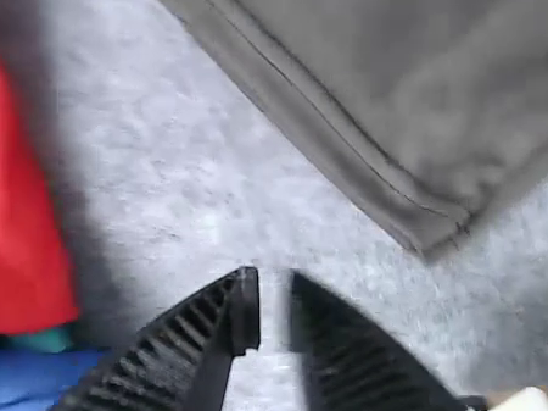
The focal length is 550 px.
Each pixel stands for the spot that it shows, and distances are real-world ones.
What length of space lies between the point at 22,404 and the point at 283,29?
154 mm

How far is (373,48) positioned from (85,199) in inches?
5.02

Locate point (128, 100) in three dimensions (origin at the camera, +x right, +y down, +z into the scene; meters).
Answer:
(-0.056, -0.040, 0.211)

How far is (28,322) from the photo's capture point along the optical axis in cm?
19.6

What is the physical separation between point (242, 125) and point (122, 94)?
0.048 metres

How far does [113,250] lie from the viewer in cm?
23.1

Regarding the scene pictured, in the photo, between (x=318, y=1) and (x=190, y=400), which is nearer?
(x=190, y=400)

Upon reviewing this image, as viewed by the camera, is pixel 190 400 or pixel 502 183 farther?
pixel 502 183

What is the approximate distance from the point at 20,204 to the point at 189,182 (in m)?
0.060

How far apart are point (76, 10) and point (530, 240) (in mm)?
186

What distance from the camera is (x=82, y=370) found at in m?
0.204

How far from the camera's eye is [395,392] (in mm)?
89

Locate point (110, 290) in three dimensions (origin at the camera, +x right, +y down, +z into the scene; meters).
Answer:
(-0.069, 0.036, 0.237)

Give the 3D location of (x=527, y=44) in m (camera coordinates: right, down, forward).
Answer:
(0.084, -0.053, 0.182)

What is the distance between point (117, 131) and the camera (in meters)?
0.216

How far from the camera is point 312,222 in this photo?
21.3 centimetres

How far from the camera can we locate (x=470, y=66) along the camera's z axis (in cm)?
18.7

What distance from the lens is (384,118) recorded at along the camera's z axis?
19.7cm

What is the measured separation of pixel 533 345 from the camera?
21.1cm

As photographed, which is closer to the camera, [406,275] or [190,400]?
[190,400]

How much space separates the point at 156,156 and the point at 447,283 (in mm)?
121
